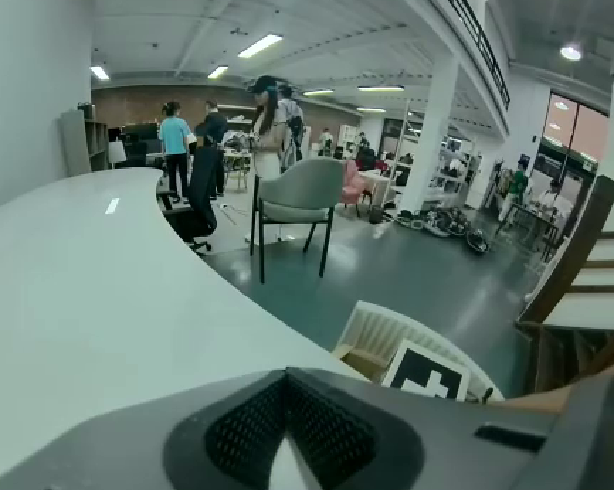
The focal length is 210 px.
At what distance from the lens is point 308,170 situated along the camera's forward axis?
3.275 feet

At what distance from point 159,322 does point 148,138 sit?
4139 millimetres

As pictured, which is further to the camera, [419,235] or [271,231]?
[419,235]

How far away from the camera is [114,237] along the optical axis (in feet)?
0.659

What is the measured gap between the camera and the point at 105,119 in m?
3.385

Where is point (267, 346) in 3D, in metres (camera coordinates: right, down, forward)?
(-0.025, 0.065, 0.127)

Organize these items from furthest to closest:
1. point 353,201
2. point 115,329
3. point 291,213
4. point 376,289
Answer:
point 353,201 > point 376,289 > point 291,213 > point 115,329

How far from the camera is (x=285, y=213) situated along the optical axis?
46.54 inches

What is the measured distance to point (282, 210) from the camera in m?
1.170

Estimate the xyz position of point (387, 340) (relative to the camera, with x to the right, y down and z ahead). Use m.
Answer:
(0.113, 0.130, 0.272)

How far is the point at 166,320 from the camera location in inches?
4.93

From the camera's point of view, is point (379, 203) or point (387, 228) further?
point (379, 203)

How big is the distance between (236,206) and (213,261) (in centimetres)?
189.6

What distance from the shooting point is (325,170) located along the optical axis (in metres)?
1.021

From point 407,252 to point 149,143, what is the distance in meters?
4.121

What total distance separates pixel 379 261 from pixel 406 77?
467.9 cm

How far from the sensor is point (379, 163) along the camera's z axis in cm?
517.8

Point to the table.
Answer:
[44, 312]
